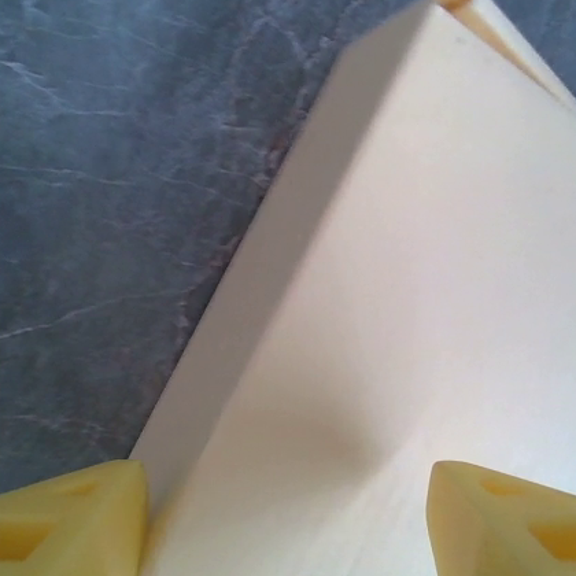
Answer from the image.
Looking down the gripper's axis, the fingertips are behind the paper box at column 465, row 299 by 23 millimeters.
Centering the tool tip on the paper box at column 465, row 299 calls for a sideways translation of 34 millimeters right.
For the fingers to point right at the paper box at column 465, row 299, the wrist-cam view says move up.
